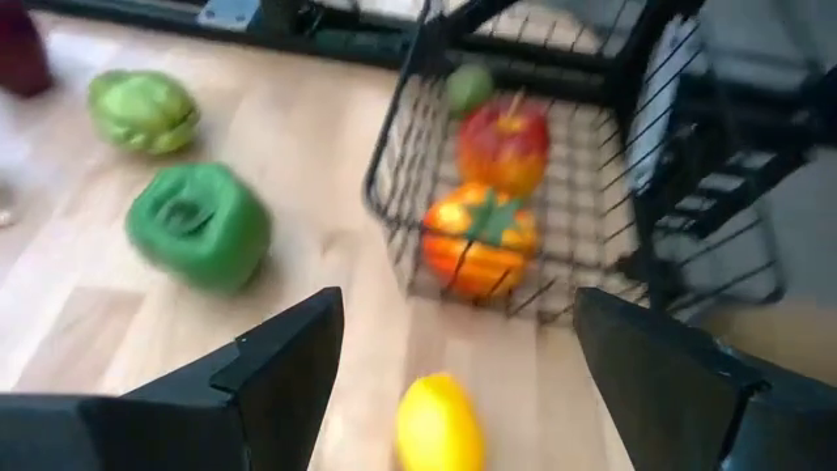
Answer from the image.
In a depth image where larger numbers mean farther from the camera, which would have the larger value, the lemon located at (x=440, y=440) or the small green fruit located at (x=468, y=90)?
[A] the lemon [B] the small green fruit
[B]
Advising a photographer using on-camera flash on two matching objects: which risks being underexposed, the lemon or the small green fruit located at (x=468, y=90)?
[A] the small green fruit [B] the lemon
[A]
